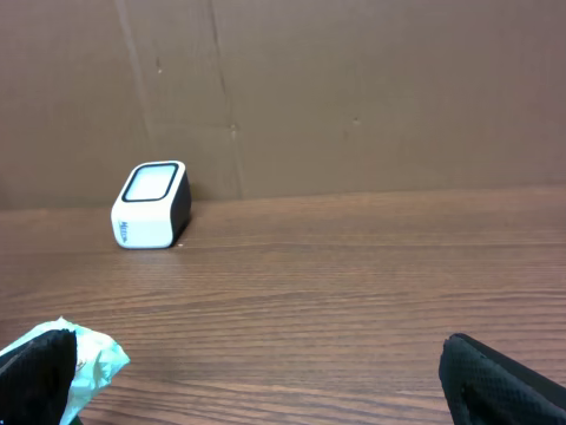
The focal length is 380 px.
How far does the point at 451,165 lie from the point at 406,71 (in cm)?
15.7

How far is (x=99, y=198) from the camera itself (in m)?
0.697

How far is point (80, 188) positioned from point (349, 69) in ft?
1.704

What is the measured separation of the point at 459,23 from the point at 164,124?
0.448 metres

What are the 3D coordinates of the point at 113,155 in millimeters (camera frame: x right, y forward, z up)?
(-298, 654, 100)

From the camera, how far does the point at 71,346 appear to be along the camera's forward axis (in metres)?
0.091

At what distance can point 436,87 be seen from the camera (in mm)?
542

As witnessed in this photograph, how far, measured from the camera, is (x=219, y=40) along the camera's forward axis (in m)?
0.550

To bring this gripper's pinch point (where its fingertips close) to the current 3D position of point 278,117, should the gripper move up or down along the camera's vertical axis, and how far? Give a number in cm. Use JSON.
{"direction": "up", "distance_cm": 18.0}

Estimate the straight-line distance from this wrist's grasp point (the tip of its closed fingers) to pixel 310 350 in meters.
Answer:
0.259

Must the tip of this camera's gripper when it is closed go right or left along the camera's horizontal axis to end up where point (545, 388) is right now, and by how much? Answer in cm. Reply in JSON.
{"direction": "right", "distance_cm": 5.1}

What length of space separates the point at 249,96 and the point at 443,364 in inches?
21.12

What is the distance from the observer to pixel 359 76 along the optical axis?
1.798ft

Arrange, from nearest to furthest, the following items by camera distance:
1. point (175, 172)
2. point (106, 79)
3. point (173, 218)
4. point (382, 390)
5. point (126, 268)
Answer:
point (382, 390)
point (126, 268)
point (173, 218)
point (175, 172)
point (106, 79)

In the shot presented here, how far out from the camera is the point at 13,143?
26.42 inches

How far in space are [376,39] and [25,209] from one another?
70.1 cm

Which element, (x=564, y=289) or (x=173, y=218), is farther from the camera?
(x=173, y=218)

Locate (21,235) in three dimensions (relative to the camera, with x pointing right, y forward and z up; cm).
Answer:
(-43.8, 61.1, -3.9)

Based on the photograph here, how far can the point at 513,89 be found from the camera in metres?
0.531

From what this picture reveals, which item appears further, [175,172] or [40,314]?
[175,172]

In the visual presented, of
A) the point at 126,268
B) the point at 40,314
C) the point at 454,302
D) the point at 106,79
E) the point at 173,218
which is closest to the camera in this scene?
the point at 454,302

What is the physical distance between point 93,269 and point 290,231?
0.880ft

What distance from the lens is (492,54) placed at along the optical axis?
516 millimetres

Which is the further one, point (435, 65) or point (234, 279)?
point (435, 65)

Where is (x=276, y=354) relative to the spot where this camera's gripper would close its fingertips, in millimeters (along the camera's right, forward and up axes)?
(0, 240, -90)

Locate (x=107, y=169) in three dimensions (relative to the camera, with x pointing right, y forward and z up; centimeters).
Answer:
(-31.5, 66.7, 7.7)

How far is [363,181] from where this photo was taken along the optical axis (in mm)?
615
